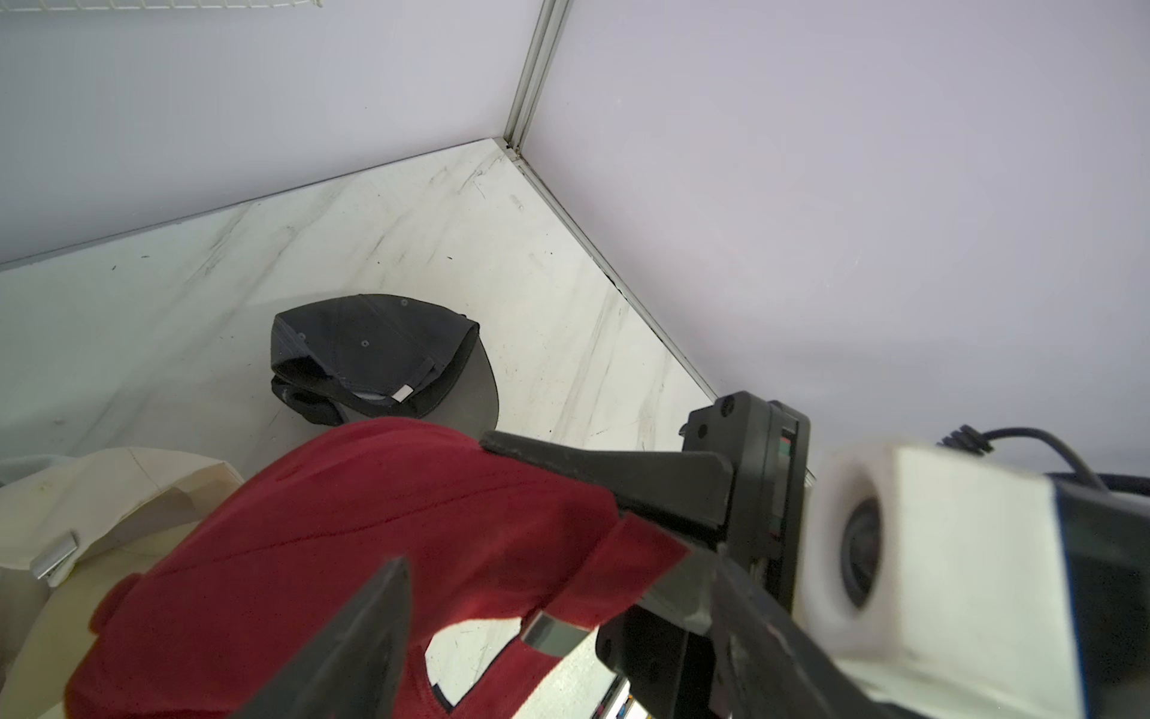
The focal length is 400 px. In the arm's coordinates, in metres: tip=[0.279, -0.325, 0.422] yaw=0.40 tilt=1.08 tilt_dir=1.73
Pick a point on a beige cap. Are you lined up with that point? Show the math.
Beige cap: at (93, 528)
Spot straight below the gripper: (527, 591)
Error right in the picture ≈ -0.210 m
Error up in the picture ≈ 0.042 m
Picture right, in the arm's axes = (cos(yaw), sin(yaw)) = (cos(0.40), sin(0.40)) = (0.921, 0.389)
Picture up, in the arm's axes = (-sin(yaw), cos(yaw)) = (-0.389, 0.921)
Move = error right * picture right + error up * picture up = -0.210 * (0.921, 0.389) + 0.042 * (-0.389, 0.921) = (-0.210, -0.043) m
Target = tip + move = (0.279, -0.325) + (-0.210, -0.043) = (0.069, -0.368) m
Distance to move = sqrt((-0.210)^2 + (-0.043)^2) = 0.214 m
Lined up (within 0.02 m)? 0.214 >= 0.02, so no
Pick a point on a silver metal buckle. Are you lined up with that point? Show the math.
Silver metal buckle: at (553, 633)
Spot straight below the gripper: (527, 591)
Error right in the picture ≈ 0.012 m
Error up in the picture ≈ -0.010 m
Picture right, in the arm's axes = (cos(yaw), sin(yaw)) = (cos(0.40), sin(0.40)) = (0.921, 0.389)
Picture up, in the arm's axes = (-sin(yaw), cos(yaw)) = (-0.389, 0.921)
Move = error right * picture right + error up * picture up = 0.012 * (0.921, 0.389) + (-0.010) * (-0.389, 0.921) = (0.015, -0.005) m
Target = tip + move = (0.279, -0.325) + (0.015, -0.005) = (0.294, -0.330) m
Distance to move = sqrt(0.015^2 + (-0.005)^2) = 0.016 m
Lined up (within 0.02 m)? 0.016 < 0.02, so yes
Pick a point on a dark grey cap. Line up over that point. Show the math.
Dark grey cap: at (374, 354)
Spot straight below the gripper: (527, 591)
Error right in the picture ≈ -0.087 m
Error up in the picture ≈ 0.249 m
Picture right, in the arm's axes = (cos(yaw), sin(yaw)) = (cos(0.40), sin(0.40)) = (0.921, 0.389)
Picture up, in the arm's axes = (-sin(yaw), cos(yaw)) = (-0.389, 0.921)
Move = error right * picture right + error up * picture up = -0.087 * (0.921, 0.389) + 0.249 * (-0.389, 0.921) = (-0.177, 0.195) m
Target = tip + move = (0.279, -0.325) + (-0.177, 0.195) = (0.102, -0.130) m
Distance to move = sqrt((-0.177)^2 + 0.195^2) = 0.263 m
Lined up to begin with (within 0.02 m)? 0.263 >= 0.02, so no
